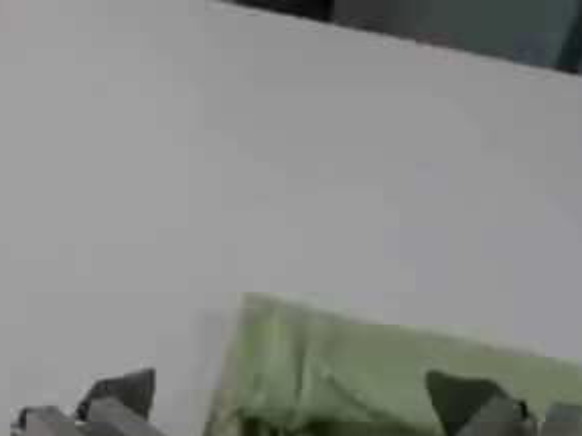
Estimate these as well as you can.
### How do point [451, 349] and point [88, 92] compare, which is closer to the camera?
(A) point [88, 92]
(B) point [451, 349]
(B) point [451, 349]

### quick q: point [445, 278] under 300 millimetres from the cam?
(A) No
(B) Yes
(A) No

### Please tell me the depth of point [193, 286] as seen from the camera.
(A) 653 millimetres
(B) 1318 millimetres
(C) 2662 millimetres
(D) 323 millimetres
(D) 323 millimetres

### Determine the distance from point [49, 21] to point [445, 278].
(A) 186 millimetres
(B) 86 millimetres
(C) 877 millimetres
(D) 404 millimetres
(D) 404 millimetres

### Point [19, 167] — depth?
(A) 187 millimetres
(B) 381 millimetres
(B) 381 millimetres

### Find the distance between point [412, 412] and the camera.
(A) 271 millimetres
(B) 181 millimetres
(A) 271 millimetres

